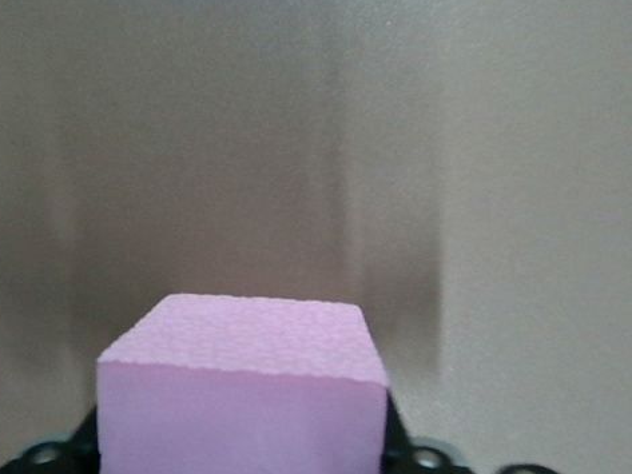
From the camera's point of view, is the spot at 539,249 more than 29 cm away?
no
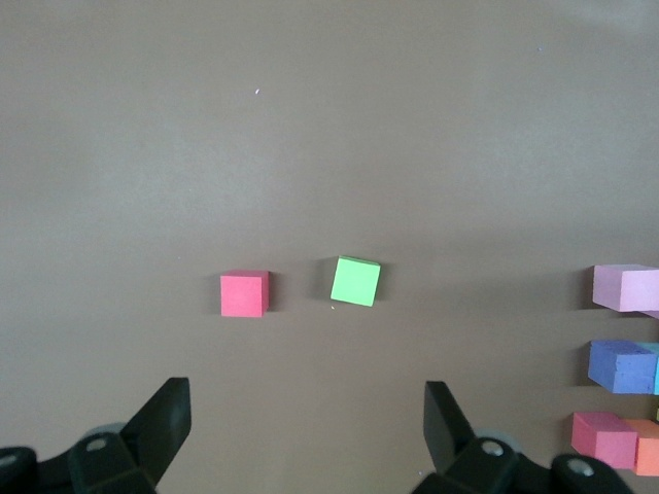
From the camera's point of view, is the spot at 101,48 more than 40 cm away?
yes
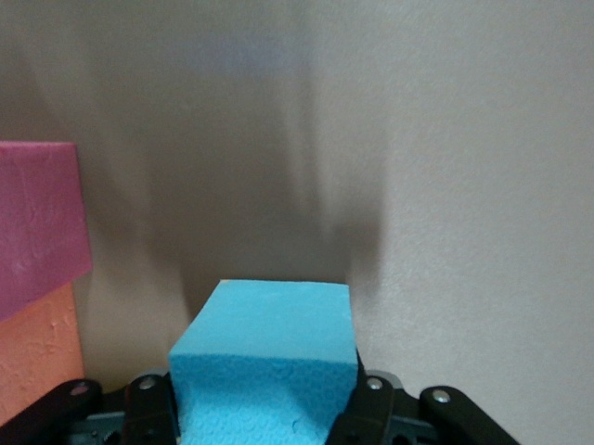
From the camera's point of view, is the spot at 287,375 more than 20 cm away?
no
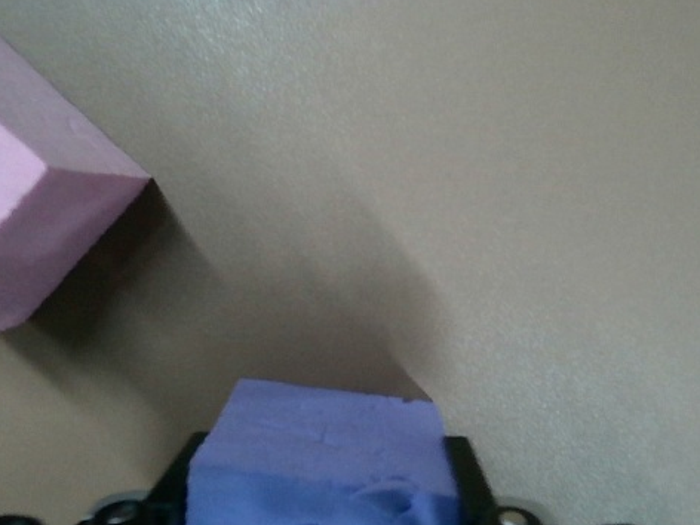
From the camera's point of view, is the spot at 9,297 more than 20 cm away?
no
